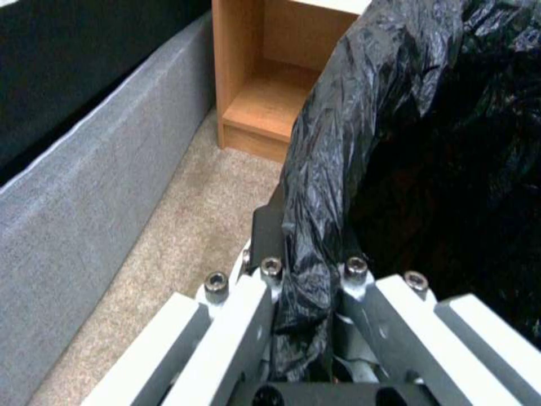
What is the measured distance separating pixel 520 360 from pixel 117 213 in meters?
0.481

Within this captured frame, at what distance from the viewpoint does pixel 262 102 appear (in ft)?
2.291

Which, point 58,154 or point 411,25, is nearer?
point 411,25

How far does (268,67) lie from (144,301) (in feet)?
1.957

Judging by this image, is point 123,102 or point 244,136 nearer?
point 123,102

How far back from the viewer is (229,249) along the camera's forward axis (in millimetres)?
519

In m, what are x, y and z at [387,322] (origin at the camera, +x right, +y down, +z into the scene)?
(0.035, 0.027, 0.080)

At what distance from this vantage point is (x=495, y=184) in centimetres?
17.1

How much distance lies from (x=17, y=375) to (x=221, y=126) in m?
0.484

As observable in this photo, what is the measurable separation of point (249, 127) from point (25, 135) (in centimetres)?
40.5

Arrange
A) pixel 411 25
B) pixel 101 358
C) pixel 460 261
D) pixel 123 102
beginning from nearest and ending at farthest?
pixel 411 25 < pixel 460 261 < pixel 101 358 < pixel 123 102

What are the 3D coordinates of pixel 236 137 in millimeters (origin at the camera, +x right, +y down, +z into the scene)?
(-80, -117, 676)

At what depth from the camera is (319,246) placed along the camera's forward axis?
0.095 m

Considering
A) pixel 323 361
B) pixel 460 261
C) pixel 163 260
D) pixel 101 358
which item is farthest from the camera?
pixel 163 260

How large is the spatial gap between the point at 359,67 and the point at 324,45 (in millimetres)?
759

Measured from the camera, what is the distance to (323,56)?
819 millimetres

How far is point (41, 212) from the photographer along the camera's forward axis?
1.029 ft

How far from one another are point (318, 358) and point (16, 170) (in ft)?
1.313

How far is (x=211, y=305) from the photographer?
0.304ft

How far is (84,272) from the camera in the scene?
390 mm

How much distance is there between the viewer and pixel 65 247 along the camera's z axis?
0.353 m

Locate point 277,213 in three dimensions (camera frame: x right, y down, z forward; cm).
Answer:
(0.3, 0.4, 11.7)

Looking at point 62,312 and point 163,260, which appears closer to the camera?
point 62,312
